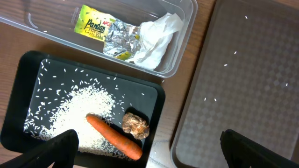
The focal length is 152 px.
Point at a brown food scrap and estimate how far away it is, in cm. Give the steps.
Location: (135, 125)
Endpoints: (123, 118), (148, 134)
Apparent span = √((148 - 123)² + (134 - 118)²) = 30 px
True span ≈ 6.1 cm
Depth = focal length × true span / apparent span = 152 × 6.1 / 30 = 30.9 cm
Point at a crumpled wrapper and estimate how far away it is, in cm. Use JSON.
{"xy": [110, 34], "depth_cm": 29.3}
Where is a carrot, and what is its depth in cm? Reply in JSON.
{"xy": [114, 135], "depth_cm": 30.4}
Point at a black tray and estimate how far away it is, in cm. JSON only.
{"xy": [28, 70], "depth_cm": 28.8}
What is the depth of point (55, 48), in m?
0.311
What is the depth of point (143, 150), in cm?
32.0
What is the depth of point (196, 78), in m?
0.329
